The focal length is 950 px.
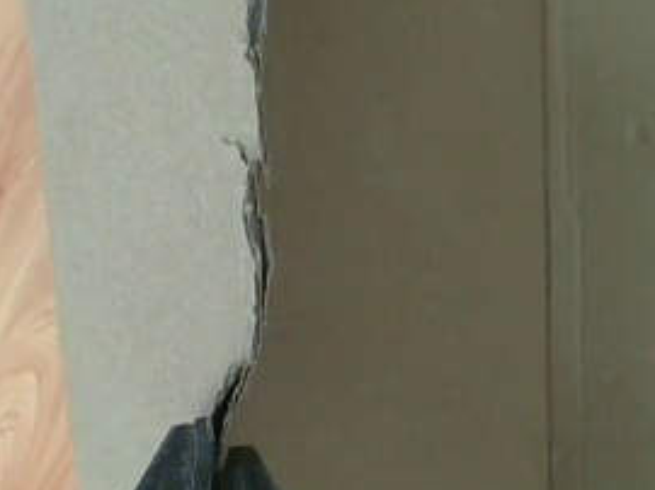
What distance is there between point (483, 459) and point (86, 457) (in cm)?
15.5

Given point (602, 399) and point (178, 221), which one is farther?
point (602, 399)

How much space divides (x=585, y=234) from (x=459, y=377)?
0.198 feet

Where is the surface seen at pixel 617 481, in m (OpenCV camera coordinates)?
(0.090, 0.074, 0.301)

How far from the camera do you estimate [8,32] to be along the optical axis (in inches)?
18.07

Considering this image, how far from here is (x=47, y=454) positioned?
1.535 ft

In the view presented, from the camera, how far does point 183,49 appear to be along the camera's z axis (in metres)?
0.147

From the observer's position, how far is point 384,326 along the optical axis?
0.256 meters

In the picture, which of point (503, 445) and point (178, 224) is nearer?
point (178, 224)

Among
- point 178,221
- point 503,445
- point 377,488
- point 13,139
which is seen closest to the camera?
point 178,221

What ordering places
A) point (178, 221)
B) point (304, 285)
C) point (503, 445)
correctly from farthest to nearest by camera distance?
point (503, 445), point (304, 285), point (178, 221)

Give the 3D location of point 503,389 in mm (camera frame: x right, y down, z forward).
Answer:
(54, 45, 296)

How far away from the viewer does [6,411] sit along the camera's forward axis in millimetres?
486

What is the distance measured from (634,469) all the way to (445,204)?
104mm

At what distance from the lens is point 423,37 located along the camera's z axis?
258mm

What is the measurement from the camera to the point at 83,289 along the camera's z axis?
167 millimetres

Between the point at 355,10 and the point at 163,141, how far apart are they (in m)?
0.102

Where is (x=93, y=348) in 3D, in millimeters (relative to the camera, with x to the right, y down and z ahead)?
(-42, 18, 167)

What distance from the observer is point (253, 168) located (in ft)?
0.462

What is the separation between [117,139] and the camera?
6.23 inches

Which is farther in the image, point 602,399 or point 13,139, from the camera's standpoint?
point 13,139

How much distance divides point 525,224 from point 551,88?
1.63 inches
